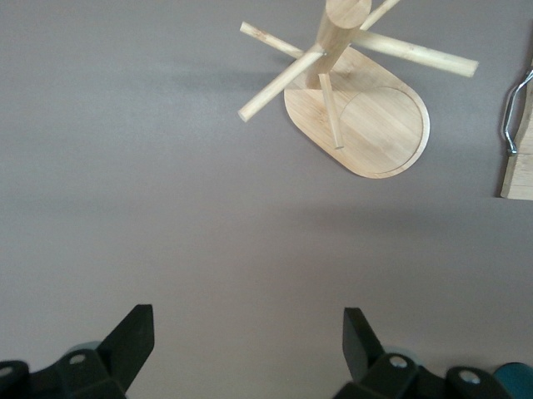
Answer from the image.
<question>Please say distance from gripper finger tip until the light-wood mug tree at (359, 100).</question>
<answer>Close to 0.377 m.</answer>
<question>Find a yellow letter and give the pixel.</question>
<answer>No yellow letter in view, so I can't say.</answer>
